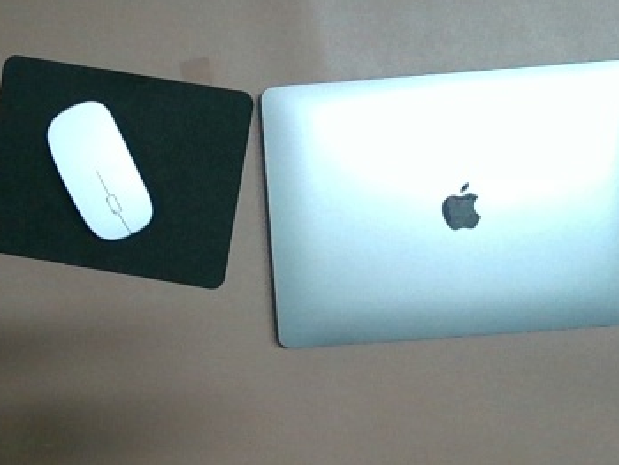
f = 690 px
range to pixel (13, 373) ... 549 mm.
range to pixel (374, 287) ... 562 mm.
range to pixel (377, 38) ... 557 mm.
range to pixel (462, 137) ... 562 mm.
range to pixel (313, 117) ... 551 mm.
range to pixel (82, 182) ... 522 mm.
